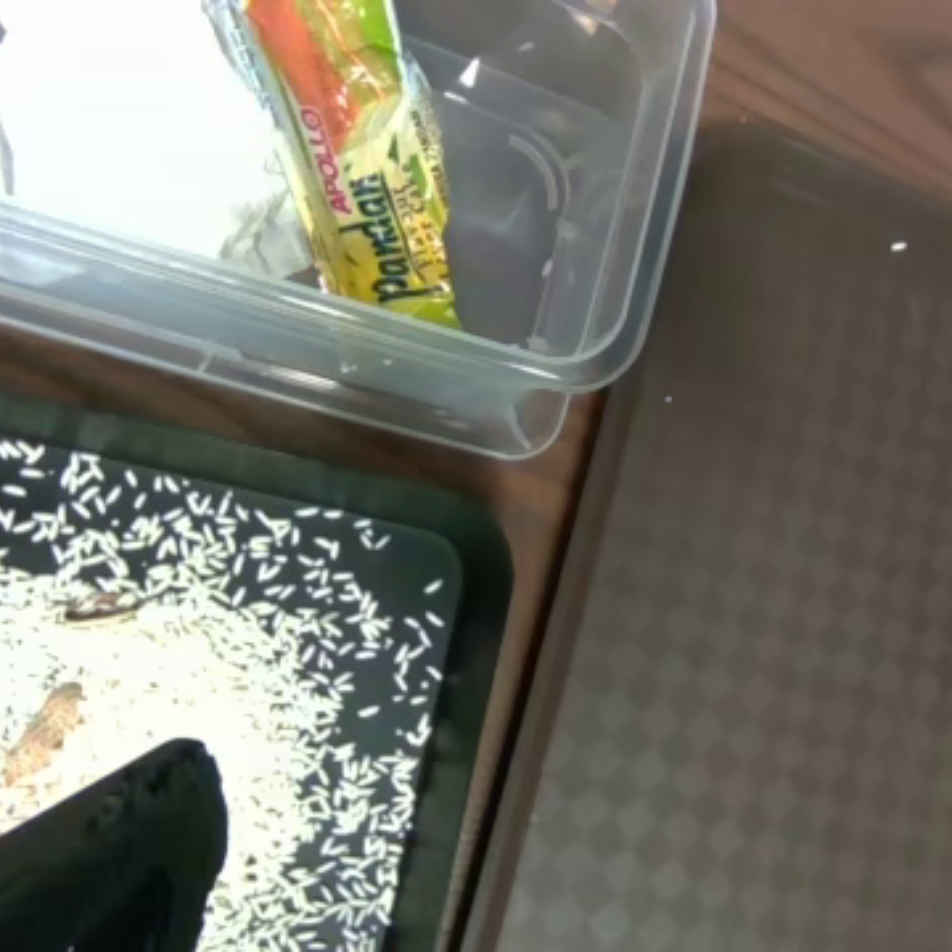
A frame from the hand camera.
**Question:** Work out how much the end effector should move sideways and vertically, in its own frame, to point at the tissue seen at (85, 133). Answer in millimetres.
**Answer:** You'd move 161 millimetres to the left and 51 millimetres up.

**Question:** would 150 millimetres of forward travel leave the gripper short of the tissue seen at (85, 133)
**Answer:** Yes.

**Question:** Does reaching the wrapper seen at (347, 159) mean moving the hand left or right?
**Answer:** Left for the wrapper seen at (347, 159).

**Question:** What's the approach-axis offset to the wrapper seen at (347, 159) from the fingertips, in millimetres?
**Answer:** Approx. 218 millimetres.

